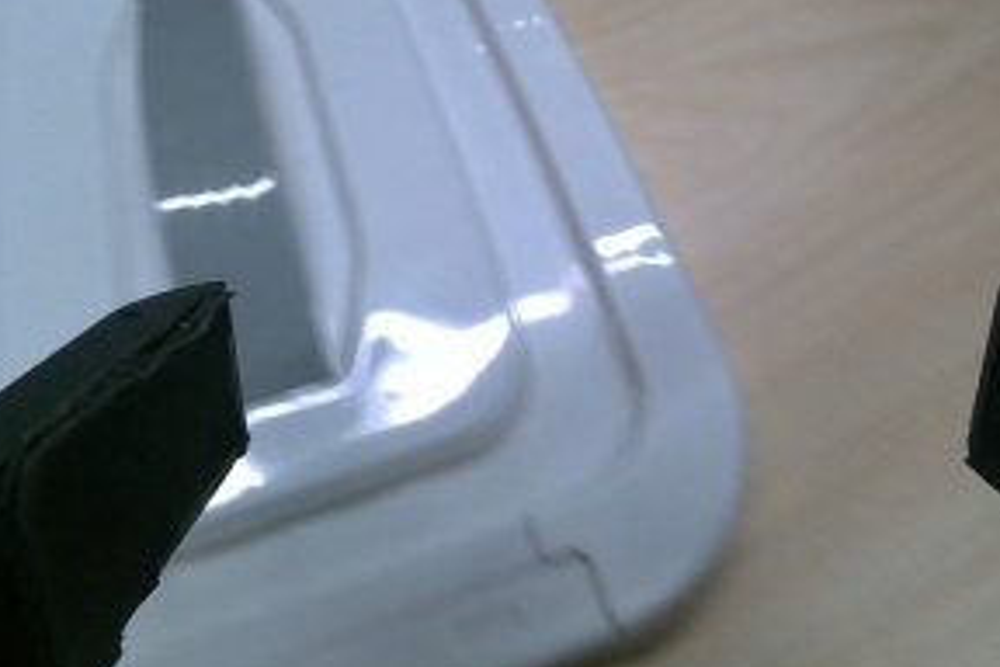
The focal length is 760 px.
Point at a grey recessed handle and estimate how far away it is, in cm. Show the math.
Pixel: (255, 255)
Edge pixels: (154, 208), (279, 178)
Span in the image = √((279 − 154)² + (208 − 178)²) = 129 px
Physical span ≈ 3.0 cm
Distance from the camera = focal length × physical span / span in the image = 760 × 3.0 / 129 = 17.7 cm
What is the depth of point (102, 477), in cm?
6.3
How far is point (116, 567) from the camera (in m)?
0.06
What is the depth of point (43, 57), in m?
0.20
